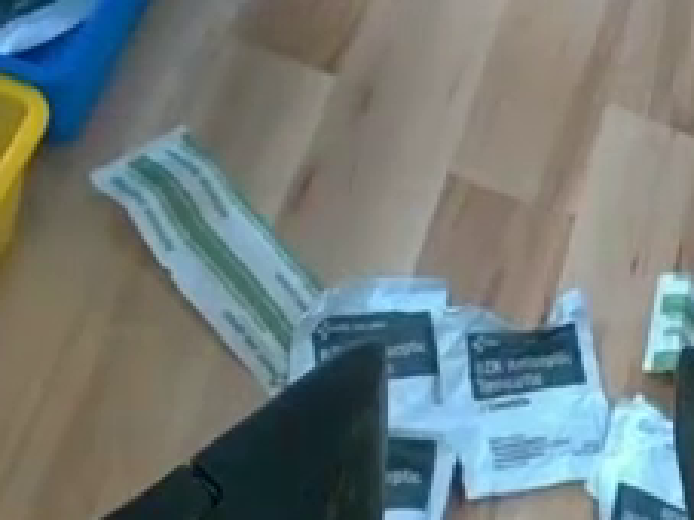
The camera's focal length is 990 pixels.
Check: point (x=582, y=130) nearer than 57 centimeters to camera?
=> Yes.
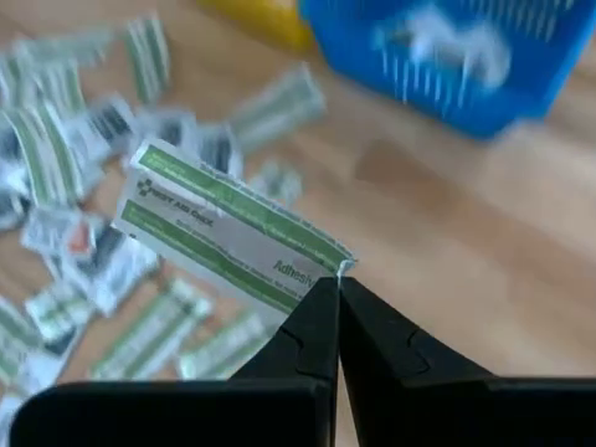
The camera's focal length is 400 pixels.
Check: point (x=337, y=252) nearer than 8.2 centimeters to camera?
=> No.
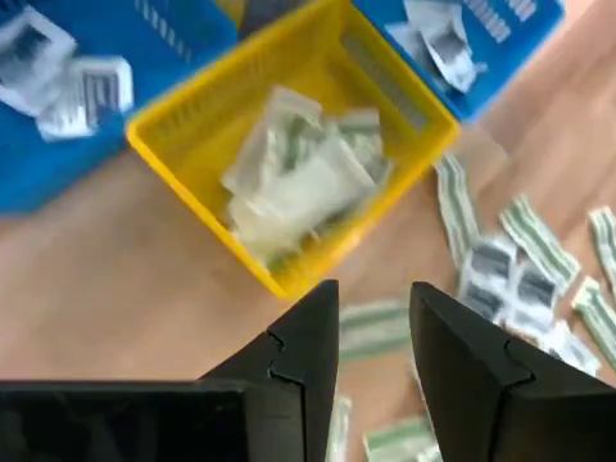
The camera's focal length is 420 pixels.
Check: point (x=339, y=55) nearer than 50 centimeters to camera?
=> Yes.
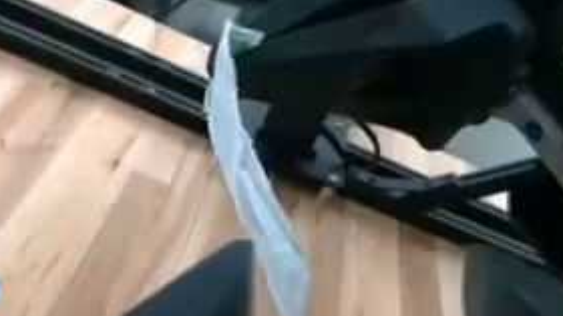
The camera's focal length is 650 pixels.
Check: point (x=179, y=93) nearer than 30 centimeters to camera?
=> No.
